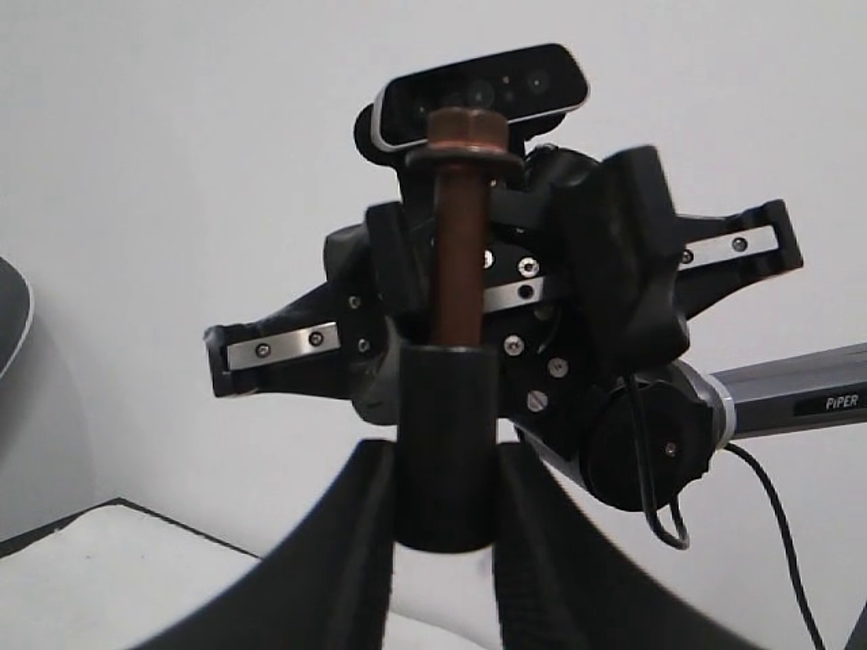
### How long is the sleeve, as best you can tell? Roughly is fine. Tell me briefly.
Maybe 32 mm.

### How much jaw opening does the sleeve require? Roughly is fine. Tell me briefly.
Probably around 16 mm.

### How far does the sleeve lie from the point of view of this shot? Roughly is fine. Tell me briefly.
Approximately 106 mm.

